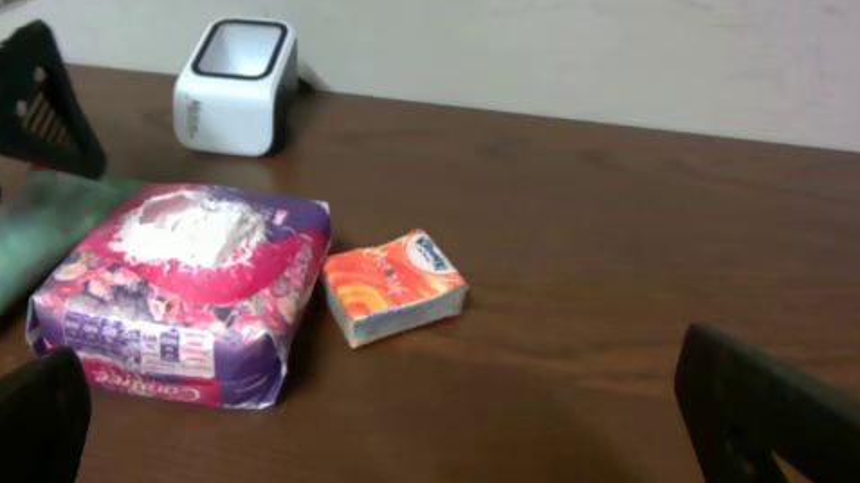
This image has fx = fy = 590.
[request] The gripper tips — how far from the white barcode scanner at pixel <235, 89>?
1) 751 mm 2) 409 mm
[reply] 2)
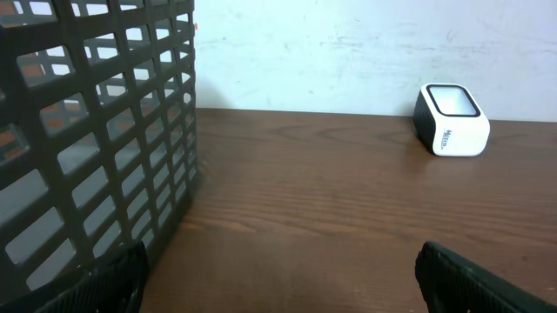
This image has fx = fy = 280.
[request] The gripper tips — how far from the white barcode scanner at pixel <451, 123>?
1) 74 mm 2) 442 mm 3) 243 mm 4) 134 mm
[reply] 2)
